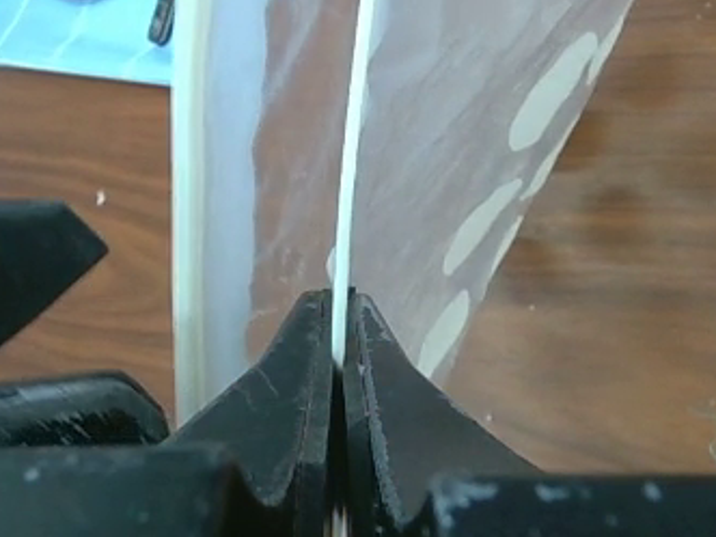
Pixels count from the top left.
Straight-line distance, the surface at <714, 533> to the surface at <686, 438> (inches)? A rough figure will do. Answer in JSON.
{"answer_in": 11}
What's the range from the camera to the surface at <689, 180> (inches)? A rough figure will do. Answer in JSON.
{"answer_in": 12}
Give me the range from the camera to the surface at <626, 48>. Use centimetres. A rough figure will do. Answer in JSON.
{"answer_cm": 32}
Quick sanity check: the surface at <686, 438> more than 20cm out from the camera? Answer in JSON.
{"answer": true}
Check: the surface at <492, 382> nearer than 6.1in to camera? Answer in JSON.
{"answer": false}
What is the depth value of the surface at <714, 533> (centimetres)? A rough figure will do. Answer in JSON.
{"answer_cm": 3}
